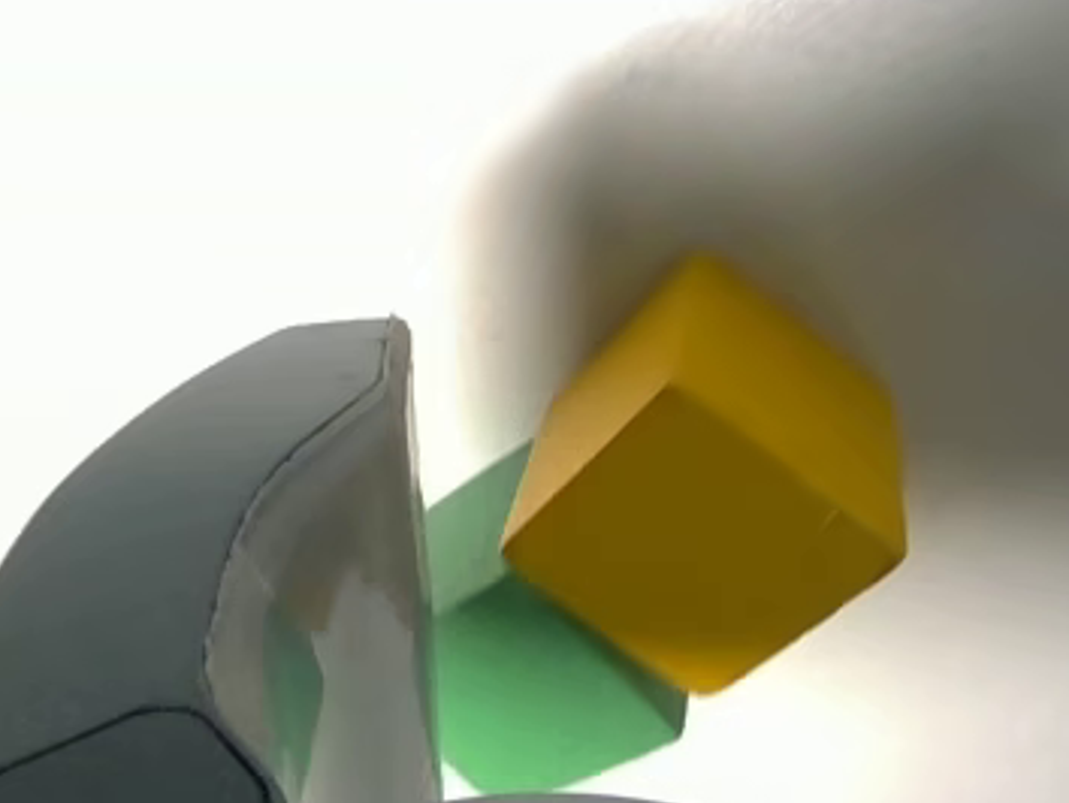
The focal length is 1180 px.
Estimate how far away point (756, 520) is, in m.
0.154
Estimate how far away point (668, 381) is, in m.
0.147
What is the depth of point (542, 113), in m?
0.173
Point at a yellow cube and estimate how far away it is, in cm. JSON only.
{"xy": [714, 499], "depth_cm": 15.4}
